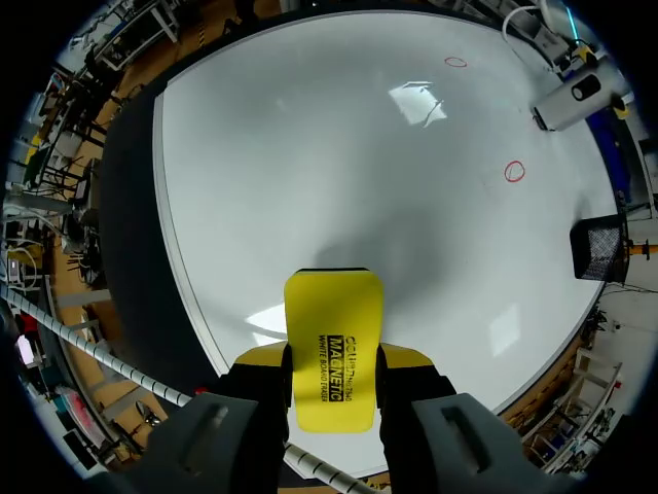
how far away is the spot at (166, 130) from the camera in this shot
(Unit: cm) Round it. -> 17 cm, roughly.
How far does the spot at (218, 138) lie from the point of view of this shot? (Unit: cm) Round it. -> Maybe 16 cm.
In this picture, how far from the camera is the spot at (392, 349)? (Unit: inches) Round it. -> Around 4 in.
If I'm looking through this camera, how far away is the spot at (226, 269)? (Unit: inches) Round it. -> The depth is 6 in.
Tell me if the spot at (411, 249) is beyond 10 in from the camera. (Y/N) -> N
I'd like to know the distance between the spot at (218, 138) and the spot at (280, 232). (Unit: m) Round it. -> Best guess: 0.12 m.
